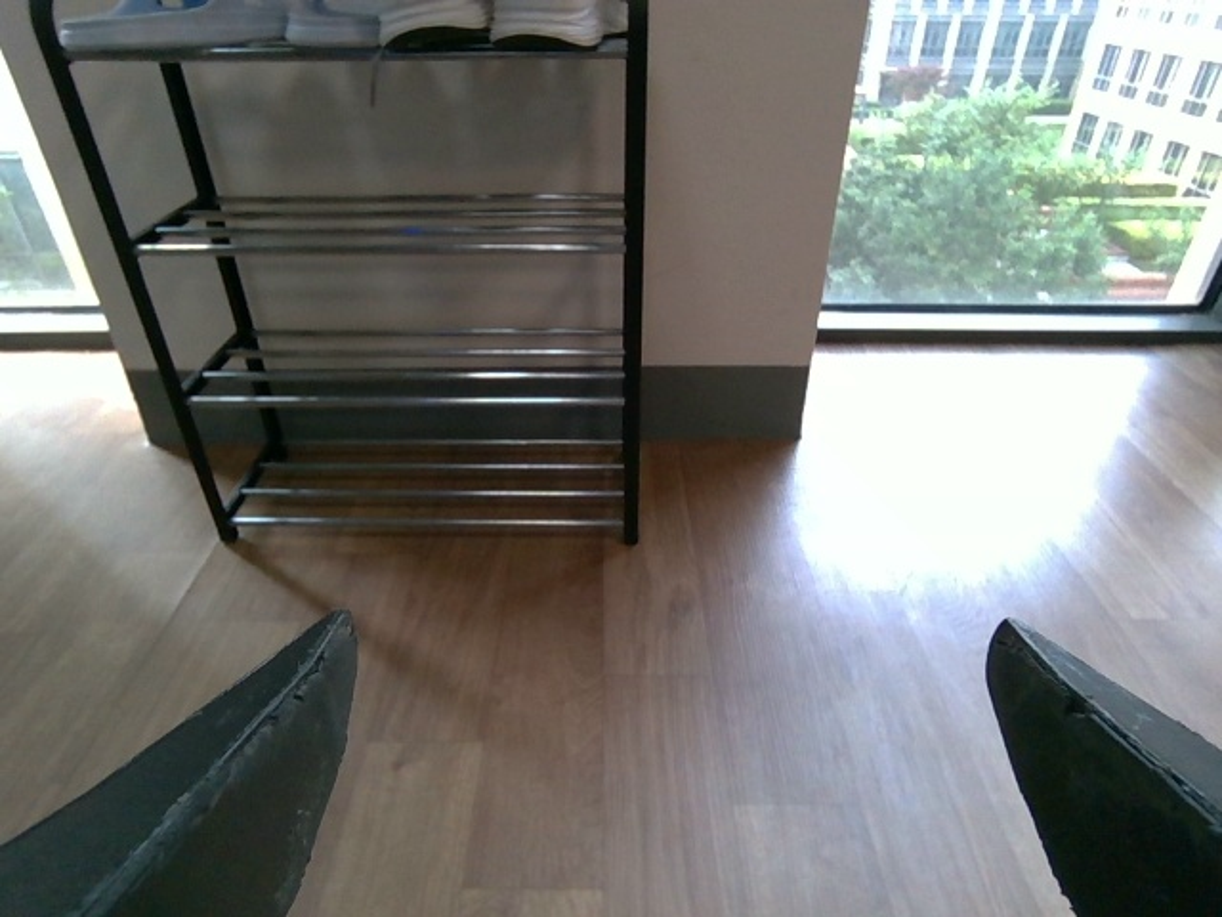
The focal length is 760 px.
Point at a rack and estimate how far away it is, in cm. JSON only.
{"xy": [298, 472], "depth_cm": 105.9}
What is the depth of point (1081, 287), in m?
1.43
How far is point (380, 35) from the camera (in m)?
0.61
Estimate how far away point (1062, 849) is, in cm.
8.7
